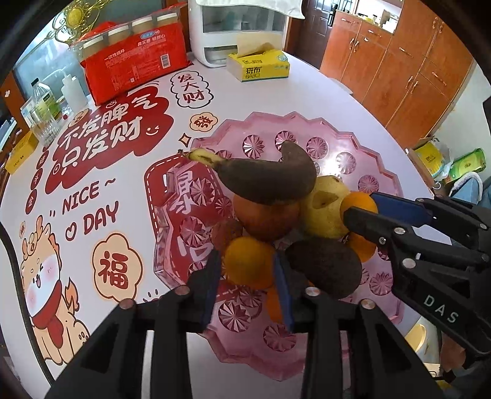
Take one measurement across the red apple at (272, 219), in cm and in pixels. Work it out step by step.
Physical size: about 6.1 cm
Endpoints: (236, 217), (298, 222)
Size in pixels = sqrt((298 - 236)^2 + (222 - 217)^2) = 62 px
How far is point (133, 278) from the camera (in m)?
0.181
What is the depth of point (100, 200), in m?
0.221
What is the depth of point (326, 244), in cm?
16.1
